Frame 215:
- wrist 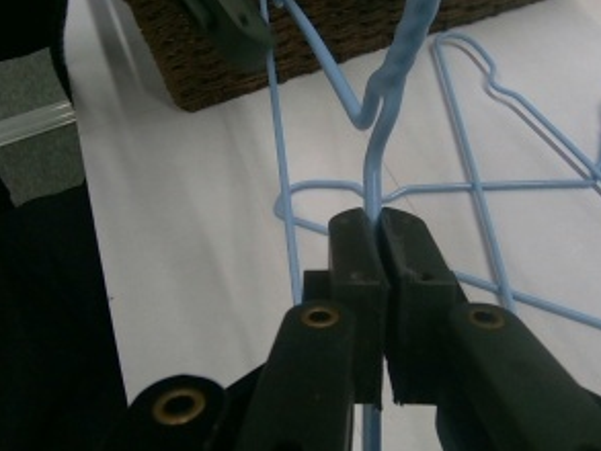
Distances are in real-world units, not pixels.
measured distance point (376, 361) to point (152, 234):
0.25 m.
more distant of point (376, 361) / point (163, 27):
Point (163, 27).
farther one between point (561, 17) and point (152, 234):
Point (561, 17).
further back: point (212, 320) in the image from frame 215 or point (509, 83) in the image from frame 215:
Point (509, 83) in the image from frame 215.
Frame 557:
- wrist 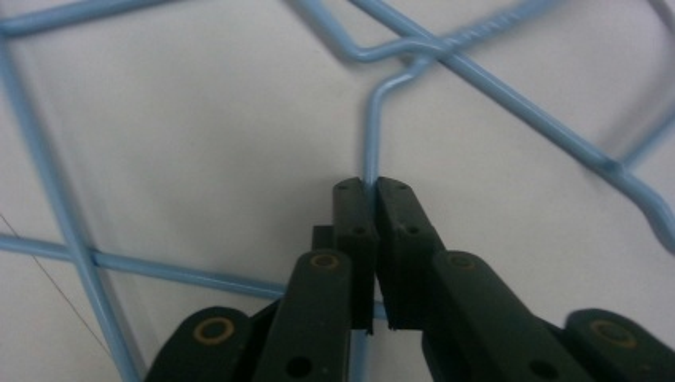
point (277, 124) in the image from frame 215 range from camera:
0.33 m.
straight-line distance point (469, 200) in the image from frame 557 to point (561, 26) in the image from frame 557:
0.06 m.
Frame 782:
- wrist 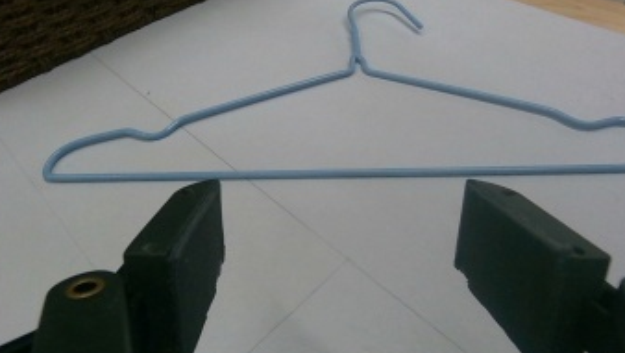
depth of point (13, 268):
0.20 m.
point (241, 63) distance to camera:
0.32 m.
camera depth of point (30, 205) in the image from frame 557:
0.11 m.
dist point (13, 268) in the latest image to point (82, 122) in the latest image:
0.11 m.
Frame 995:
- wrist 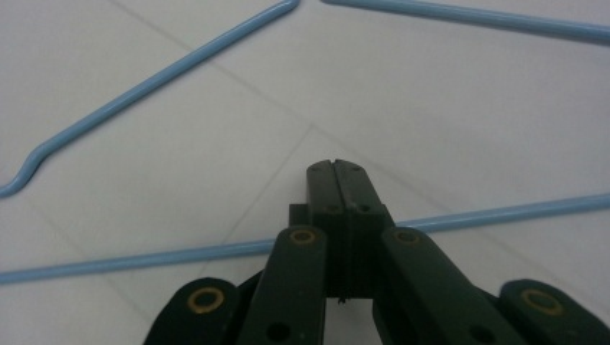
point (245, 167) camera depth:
0.12 m.
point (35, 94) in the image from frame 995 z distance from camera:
0.14 m.
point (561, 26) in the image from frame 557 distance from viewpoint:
0.11 m.
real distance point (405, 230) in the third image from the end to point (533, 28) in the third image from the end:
0.08 m.
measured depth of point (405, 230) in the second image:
0.07 m.
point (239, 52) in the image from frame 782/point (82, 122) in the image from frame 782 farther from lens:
Point (239, 52) in the image from frame 782.
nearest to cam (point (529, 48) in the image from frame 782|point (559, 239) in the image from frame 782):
Point (559, 239) in the image from frame 782.
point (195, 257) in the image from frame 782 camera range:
0.08 m.
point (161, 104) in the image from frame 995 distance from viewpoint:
0.13 m.
